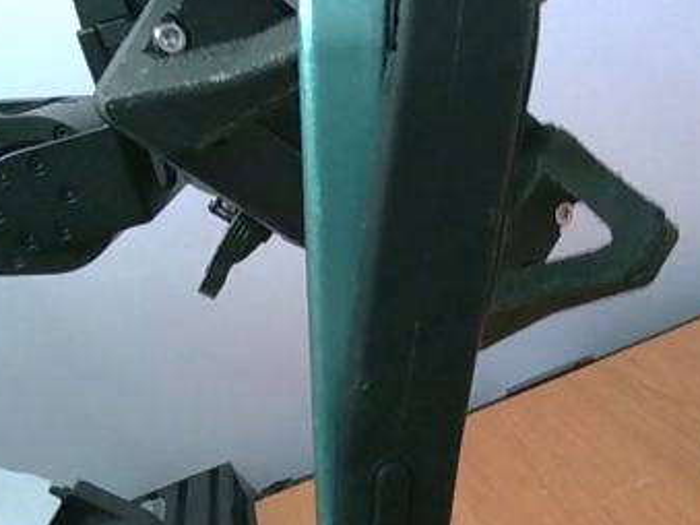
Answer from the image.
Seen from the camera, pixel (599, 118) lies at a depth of 68.5 cm.
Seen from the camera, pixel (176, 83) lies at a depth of 17.2 cm.
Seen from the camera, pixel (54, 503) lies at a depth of 37.8 cm.
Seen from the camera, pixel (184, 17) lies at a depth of 18.8 cm.
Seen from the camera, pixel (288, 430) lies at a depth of 71.1 cm.
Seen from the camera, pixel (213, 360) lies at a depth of 68.4 cm.
